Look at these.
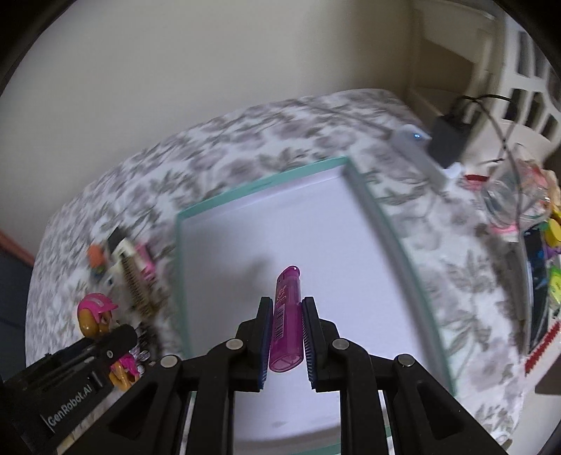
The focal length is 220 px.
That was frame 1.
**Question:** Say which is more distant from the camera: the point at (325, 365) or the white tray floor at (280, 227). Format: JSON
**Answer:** {"result": "white tray floor at (280, 227)"}

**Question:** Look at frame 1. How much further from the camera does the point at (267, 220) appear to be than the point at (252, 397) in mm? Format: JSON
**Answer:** {"result_mm": 83}

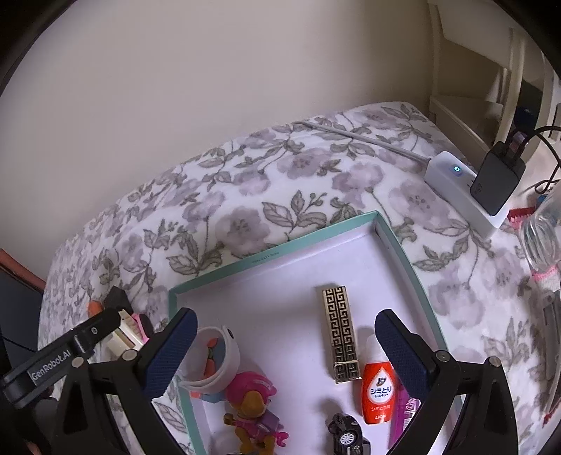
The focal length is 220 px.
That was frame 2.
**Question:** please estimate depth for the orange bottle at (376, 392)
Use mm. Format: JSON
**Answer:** {"result_mm": 122}

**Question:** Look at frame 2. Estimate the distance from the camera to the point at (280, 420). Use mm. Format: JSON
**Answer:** {"result_mm": 144}

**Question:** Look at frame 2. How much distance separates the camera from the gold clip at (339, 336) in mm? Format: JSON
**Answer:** {"result_mm": 156}

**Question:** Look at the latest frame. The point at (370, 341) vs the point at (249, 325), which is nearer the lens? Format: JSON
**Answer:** {"result": "point at (370, 341)"}

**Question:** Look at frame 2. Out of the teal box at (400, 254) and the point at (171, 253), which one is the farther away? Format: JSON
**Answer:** {"result": "point at (171, 253)"}

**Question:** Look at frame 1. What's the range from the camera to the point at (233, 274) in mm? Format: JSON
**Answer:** {"result_mm": 231}

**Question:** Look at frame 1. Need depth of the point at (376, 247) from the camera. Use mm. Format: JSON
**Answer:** {"result_mm": 216}

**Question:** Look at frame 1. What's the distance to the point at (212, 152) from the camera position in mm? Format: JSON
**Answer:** {"result_mm": 338}

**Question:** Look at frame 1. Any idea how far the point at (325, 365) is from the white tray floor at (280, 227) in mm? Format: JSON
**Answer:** {"result_mm": 189}

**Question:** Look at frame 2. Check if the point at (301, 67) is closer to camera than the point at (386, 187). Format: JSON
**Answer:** {"result": false}

